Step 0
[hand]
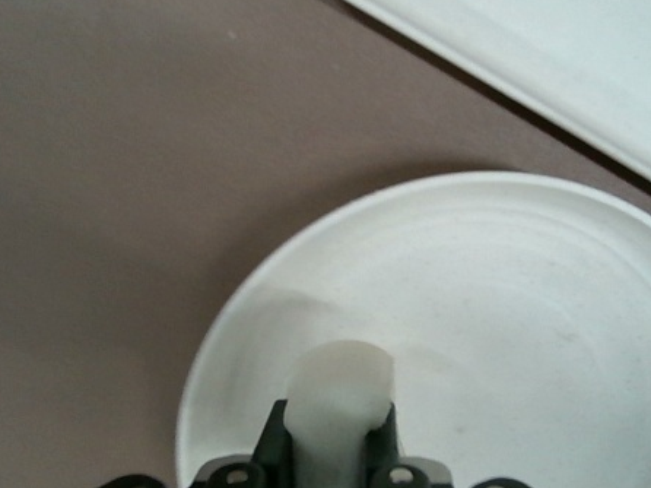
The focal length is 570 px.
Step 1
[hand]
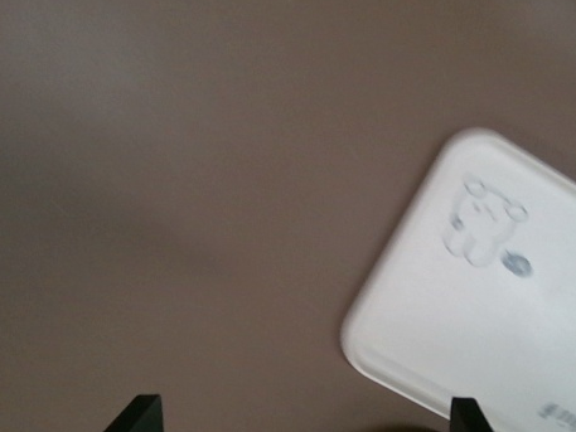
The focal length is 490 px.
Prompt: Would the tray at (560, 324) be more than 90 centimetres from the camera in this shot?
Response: No.

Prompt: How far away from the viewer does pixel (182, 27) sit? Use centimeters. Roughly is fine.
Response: 39 centimetres, roughly.

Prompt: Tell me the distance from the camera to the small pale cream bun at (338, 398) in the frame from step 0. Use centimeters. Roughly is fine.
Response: Maybe 14 centimetres.

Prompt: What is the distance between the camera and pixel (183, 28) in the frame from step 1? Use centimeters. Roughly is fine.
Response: It's roughly 39 centimetres from the lens.

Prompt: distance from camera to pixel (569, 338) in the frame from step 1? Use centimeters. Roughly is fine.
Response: 39 centimetres, roughly.

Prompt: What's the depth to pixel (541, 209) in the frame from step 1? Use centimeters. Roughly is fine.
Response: It's 39 centimetres away.

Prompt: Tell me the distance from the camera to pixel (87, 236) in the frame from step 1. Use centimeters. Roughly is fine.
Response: Roughly 40 centimetres.

